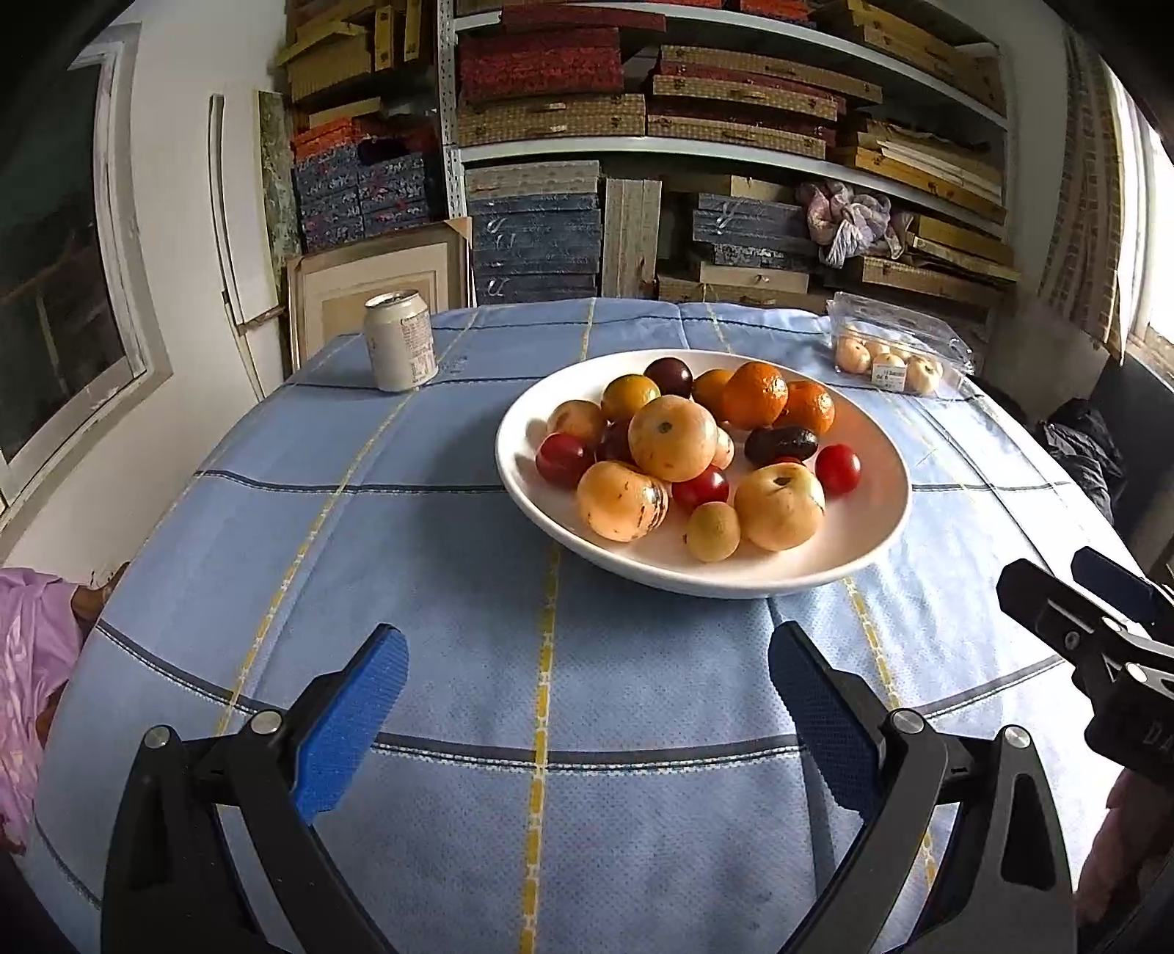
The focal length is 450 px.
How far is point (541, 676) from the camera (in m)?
0.182
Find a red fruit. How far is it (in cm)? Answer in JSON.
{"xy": [837, 465], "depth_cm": 24.2}
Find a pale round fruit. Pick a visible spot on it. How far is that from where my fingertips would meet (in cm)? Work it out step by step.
Where the fingertips would meet: pixel (588, 617), depth ≈ 13.1 cm
Pale round fruit: pixel (670, 432), depth ≈ 21.0 cm
Forward = object depth − fingertip depth = 21.0 − 13.1 = 7.9 cm
Right of the fingertips ≈ 3.8 cm
Down from the fingertips ≈ -6.6 cm
Straight-line distance = √(forward² + right² + down²) = √(7.9² + 3.8² + (-6.6)²) = 11.0 cm
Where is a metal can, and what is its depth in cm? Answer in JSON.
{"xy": [397, 323], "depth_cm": 35.4}
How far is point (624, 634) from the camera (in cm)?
19.7
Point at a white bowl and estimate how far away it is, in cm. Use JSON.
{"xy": [862, 521], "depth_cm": 22.5}
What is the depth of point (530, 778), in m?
0.147
